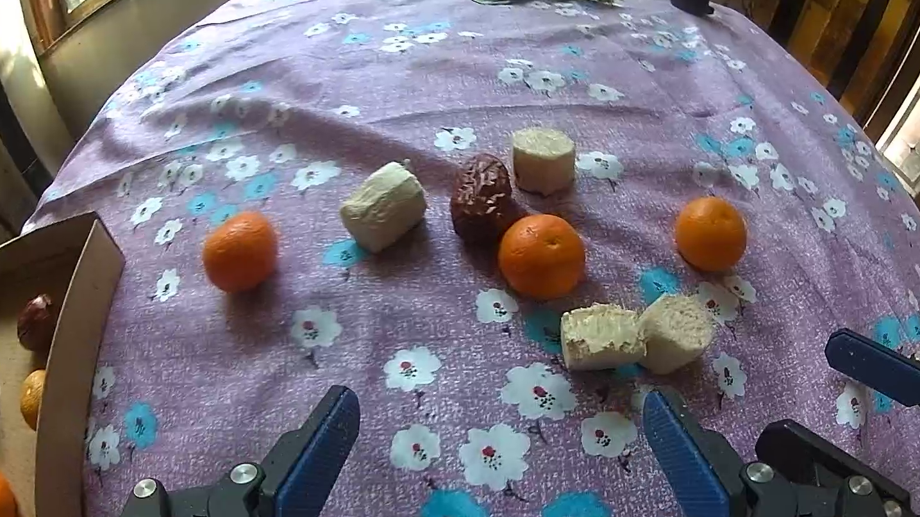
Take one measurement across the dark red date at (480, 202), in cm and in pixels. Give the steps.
Actual size: about 3.3 cm
Edges: (453, 227), (510, 176)
Apparent size = sqrt((510 - 453)^2 + (227 - 176)^2) = 76 px
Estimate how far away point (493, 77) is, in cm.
25.2
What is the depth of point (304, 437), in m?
0.084
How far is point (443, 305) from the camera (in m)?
0.155
